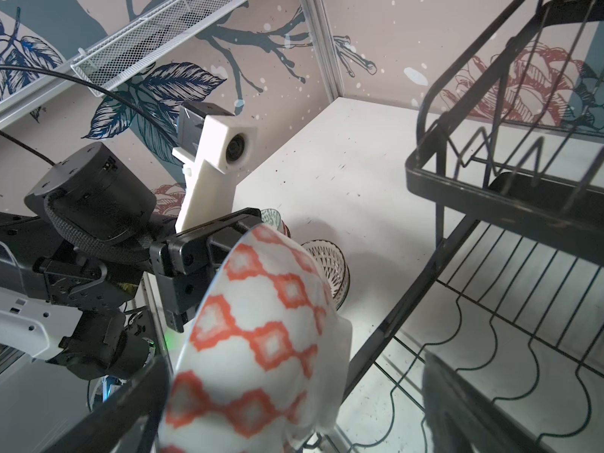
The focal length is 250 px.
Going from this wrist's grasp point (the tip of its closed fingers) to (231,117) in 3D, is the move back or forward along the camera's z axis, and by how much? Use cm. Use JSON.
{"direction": "forward", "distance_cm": 7.2}

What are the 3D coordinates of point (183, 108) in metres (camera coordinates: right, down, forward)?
(-0.079, -0.074, 0.167)

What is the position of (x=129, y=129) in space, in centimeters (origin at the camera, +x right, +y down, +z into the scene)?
(-39.0, -20.5, 56.3)

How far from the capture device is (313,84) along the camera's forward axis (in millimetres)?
778

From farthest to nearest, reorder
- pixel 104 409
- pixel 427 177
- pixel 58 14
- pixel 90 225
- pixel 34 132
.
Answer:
pixel 34 132 → pixel 58 14 → pixel 90 225 → pixel 427 177 → pixel 104 409

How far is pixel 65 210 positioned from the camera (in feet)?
0.589

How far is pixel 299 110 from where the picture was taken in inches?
31.12

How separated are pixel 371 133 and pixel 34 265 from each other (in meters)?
0.609

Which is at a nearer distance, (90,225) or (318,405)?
(318,405)

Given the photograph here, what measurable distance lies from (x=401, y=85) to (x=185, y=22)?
50.6cm

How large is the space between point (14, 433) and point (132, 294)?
20.88 inches

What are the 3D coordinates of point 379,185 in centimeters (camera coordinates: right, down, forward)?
(15.1, -7.6, 50.5)

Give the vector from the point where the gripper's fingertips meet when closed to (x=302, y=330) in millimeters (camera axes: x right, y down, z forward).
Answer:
(2, -12, 2)

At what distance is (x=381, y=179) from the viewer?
51.2 cm

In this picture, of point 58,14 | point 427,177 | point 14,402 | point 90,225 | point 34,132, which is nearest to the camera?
point 427,177

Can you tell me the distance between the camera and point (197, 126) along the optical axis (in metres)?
0.165

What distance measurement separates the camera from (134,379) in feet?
0.257

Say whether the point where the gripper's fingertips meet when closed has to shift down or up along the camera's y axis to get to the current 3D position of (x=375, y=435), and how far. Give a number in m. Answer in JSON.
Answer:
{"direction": "down", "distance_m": 0.157}

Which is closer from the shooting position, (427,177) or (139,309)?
(427,177)

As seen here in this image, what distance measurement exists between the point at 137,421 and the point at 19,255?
23.8 centimetres

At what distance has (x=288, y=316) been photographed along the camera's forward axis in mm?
96

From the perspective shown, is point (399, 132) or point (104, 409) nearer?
point (104, 409)

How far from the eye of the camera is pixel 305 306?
0.336 ft

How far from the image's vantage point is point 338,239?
0.463 meters

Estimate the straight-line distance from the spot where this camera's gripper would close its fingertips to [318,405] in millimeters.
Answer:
21

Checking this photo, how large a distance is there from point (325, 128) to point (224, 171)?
23.06 inches

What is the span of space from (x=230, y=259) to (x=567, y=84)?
592mm
